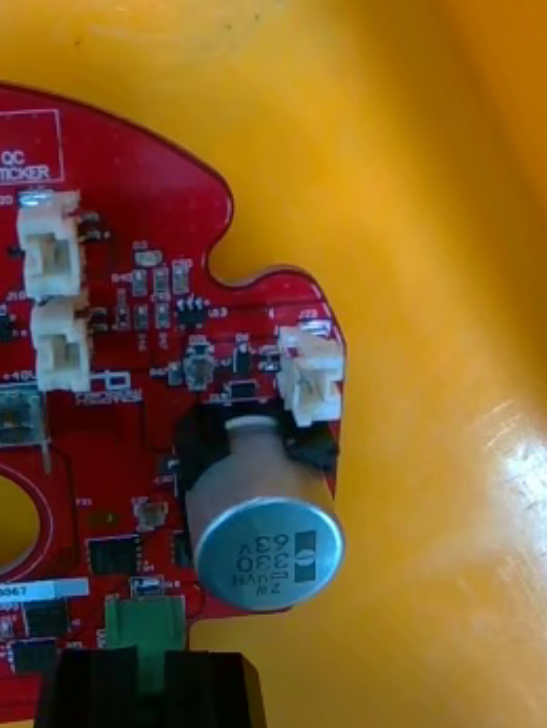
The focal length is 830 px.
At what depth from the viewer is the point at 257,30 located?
8.8 cm

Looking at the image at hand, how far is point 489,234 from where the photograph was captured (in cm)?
10.3

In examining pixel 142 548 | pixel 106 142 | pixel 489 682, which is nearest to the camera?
pixel 106 142

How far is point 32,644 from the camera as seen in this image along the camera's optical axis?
109 mm

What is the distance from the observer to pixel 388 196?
9.8cm

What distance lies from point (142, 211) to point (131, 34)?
20 millimetres

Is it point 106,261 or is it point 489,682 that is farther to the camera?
point 489,682

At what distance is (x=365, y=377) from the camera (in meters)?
0.11

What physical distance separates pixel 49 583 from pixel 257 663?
3.4 centimetres

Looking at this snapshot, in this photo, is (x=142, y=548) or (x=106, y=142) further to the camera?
(x=142, y=548)

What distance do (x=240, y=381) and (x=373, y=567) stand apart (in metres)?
0.04

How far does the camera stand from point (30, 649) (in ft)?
0.36

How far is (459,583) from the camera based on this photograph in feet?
0.40

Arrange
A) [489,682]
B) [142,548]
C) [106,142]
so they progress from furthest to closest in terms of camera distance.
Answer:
[489,682]
[142,548]
[106,142]

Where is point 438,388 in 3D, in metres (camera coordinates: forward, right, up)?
(0.109, 0.021, -0.003)

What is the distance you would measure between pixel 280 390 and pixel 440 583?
42 mm

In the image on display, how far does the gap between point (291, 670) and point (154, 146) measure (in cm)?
7.8

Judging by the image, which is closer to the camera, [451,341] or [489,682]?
[451,341]

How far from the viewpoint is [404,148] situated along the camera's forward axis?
0.10 meters

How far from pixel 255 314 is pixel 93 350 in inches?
0.74

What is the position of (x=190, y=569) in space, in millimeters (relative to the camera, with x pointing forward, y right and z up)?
(108, -11, -26)

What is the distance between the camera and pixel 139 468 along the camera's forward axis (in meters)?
0.10

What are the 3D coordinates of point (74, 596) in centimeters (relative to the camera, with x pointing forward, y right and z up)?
(10.7, -2.6, -3.0)
